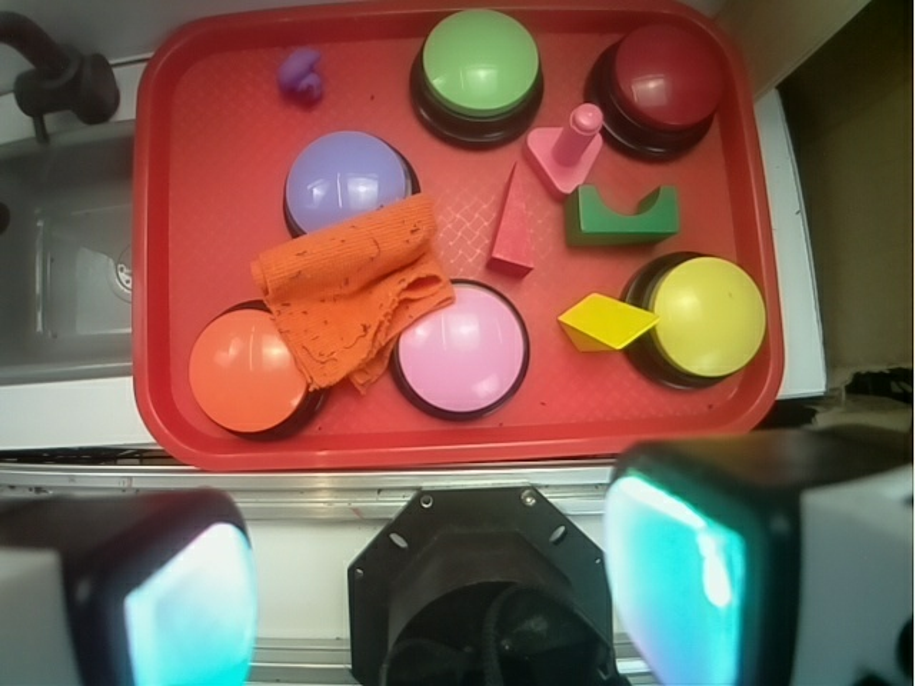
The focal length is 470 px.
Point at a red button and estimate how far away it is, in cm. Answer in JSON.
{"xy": [668, 70], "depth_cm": 27.9}
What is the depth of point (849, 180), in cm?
28.7
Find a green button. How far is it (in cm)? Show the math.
Pixel: (481, 63)
Edge pixels: (423, 63), (538, 63)
Size in the image = 538 - 423 = 115 px
True size ≈ 7.0 cm
Distance from the camera = focal length · true size / size in the image = 470 · 7.0 / 115 = 28.6 cm
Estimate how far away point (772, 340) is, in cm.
28.9
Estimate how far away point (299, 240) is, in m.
0.252
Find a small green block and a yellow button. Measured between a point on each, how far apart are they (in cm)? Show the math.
Small green block: at (592, 225), depth ≈ 27.5 cm
Yellow button: at (706, 300), depth ≈ 26.4 cm
Difference across the image ≈ 7.7 cm
Depth difference = 27.5 - 26.4 = 1.1 cm
Straight-line distance = √(difference across the image² + depth difference²) = √(7.7² + 1.1²) = 7.8 cm
